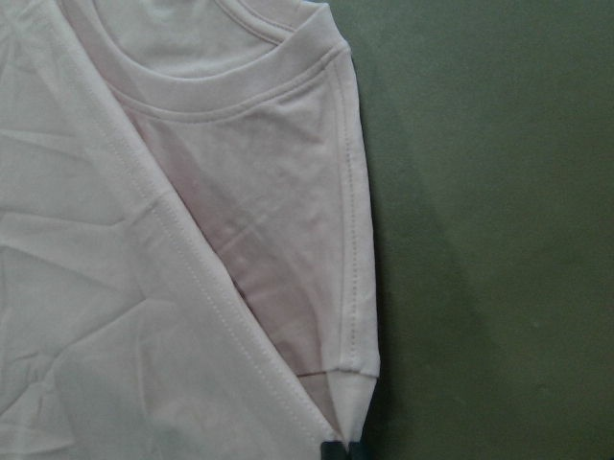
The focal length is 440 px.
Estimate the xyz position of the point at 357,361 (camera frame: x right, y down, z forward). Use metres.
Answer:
(0.018, 0.050, 0.166)

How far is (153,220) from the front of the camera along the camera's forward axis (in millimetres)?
202

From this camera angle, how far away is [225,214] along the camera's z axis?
0.205 m

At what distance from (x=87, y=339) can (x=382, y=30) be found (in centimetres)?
19.9

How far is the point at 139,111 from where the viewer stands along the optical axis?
0.218m

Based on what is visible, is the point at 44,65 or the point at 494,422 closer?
the point at 494,422

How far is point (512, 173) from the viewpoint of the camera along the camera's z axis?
0.587 feet

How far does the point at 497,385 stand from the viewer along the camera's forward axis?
17.6cm

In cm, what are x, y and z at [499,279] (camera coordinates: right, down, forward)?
(7.6, 2.0, 17.8)

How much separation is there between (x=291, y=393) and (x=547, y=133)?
0.470 ft

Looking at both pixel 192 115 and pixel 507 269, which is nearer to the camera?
pixel 507 269

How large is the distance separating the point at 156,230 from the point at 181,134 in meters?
0.048

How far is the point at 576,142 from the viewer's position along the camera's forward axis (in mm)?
175

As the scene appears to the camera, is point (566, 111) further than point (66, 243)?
No

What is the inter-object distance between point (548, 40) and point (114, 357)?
0.236 m

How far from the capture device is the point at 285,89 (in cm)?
20.1

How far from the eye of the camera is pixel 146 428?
20.5 centimetres

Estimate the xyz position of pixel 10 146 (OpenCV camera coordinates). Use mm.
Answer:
(-157, -43, 232)

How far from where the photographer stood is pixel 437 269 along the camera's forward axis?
0.183 metres

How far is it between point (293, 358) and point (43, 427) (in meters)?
0.131

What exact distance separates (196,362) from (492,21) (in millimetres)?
194
